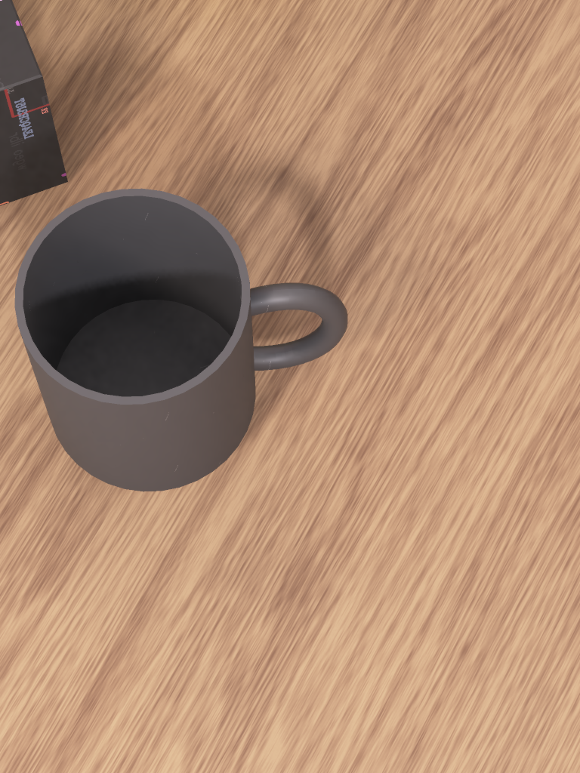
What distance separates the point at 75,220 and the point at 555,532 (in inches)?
8.86

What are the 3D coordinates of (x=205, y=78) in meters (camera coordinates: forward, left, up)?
(0.856, 0.037, 0.133)

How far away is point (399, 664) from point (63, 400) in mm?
168

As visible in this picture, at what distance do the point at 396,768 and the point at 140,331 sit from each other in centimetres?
20.4

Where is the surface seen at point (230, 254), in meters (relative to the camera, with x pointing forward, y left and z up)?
(0.722, 0.022, 0.048)

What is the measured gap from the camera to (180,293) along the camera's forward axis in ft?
2.637

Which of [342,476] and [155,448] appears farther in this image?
[342,476]

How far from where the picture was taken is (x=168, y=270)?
785mm

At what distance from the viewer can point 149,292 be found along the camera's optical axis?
80.8 centimetres

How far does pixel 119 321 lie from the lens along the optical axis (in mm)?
811

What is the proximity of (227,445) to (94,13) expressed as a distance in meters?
0.214

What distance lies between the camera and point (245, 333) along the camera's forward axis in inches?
28.15

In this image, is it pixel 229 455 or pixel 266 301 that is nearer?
pixel 266 301

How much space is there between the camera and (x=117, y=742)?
2.473 feet

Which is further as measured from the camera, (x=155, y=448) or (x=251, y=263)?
(x=251, y=263)

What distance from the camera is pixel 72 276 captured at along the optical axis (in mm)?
765

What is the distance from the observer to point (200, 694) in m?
0.760

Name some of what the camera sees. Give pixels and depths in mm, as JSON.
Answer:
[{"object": "mug", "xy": [150, 331], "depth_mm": 810}]
